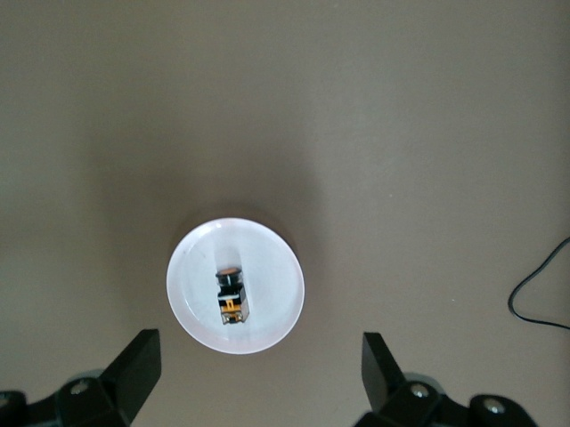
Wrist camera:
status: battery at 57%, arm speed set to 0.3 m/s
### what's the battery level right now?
57%

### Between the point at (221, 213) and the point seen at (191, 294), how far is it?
12.0 centimetres

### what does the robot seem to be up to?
it looks like the open gripper is either about to pick up the small object on the plate or has just put it down there.

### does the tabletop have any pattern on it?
no, it looks plain and smooth with just some soft shadows on it.

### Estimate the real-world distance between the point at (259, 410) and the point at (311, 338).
13.6 centimetres

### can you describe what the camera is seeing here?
a round white plate sits on a plain greyish-beige surface with a small black, orange and clear object on it. two black gripper fingers poke in from the bottom edge, and a thin dark cable curves in from the right.

